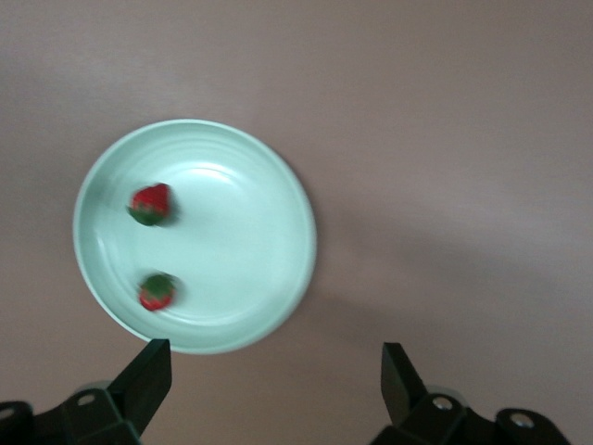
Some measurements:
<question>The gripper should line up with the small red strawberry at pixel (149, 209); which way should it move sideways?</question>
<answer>left</answer>
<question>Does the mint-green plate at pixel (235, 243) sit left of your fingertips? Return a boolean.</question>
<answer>true</answer>
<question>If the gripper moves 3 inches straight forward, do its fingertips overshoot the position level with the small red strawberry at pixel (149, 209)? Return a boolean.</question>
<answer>false</answer>
